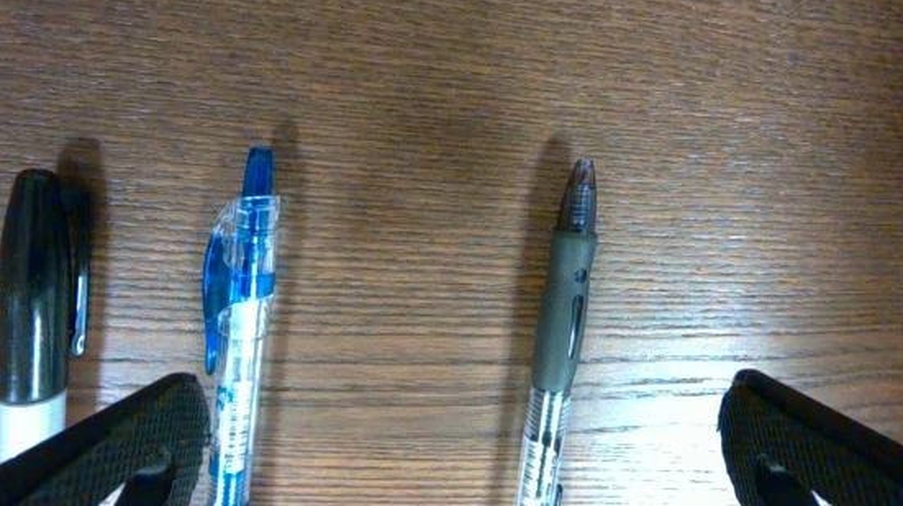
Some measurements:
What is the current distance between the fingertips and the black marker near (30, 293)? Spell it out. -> nine centimetres
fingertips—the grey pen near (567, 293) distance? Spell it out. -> four centimetres
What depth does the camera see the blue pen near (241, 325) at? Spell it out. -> twelve centimetres
